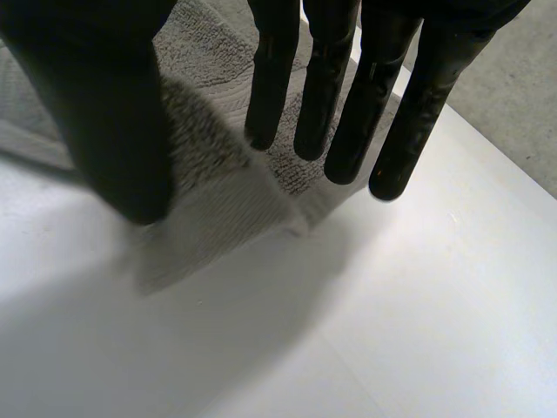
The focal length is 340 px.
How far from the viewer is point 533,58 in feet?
1.588

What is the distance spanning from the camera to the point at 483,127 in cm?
54.4

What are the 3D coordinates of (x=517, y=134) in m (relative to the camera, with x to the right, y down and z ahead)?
(0.370, -0.109, 0.519)

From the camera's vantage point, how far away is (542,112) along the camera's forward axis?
493 mm

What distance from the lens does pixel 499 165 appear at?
0.486m

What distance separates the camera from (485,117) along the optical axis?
53.9 centimetres

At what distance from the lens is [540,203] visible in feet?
1.523

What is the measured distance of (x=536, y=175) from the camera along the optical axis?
51.7 centimetres

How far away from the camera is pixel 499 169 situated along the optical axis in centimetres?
47.4

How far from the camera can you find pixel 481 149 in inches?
19.31
